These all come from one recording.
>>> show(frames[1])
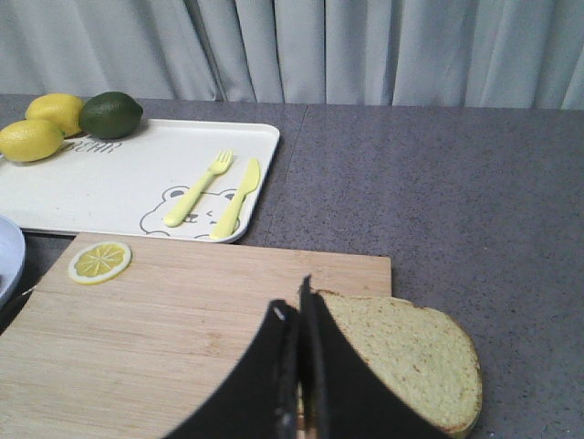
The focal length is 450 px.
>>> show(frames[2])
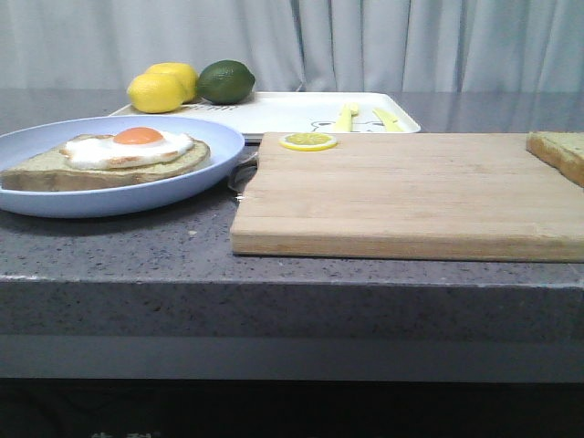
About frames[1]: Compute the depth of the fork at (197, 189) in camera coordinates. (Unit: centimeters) About 54.9 cm from the camera.
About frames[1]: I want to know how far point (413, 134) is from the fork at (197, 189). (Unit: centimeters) Just about 32.4 cm.
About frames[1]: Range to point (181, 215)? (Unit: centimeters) It's about 51.0 cm away.
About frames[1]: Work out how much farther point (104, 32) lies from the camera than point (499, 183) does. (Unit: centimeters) I'd say 19.4 cm.
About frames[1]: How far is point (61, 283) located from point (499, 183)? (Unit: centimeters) Straight line: 49.8 cm.
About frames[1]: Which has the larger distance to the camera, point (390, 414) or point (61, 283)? Point (61, 283) is further away.
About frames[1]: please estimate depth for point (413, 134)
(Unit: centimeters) I'd say 65.7 cm.
